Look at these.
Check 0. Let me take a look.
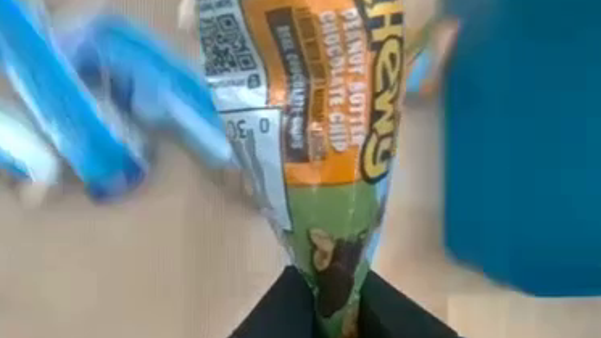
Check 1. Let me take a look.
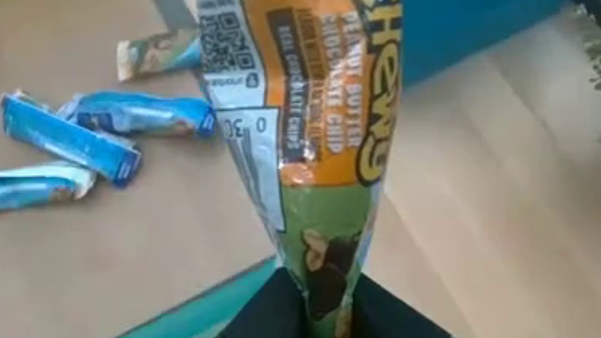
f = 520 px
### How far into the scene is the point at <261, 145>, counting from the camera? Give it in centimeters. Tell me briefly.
Around 8.2 cm.

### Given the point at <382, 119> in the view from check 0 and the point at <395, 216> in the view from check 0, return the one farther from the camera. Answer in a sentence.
The farther one is the point at <395, 216> in the view from check 0.

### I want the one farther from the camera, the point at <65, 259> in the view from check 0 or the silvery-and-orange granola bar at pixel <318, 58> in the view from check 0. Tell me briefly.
Farther: the point at <65, 259> in the view from check 0

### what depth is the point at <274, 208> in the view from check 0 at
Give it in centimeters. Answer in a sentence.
I'd say 8.3 cm.

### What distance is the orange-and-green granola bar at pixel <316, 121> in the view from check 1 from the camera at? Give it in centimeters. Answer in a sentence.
The orange-and-green granola bar at pixel <316, 121> in the view from check 1 sits about 7.9 cm away.

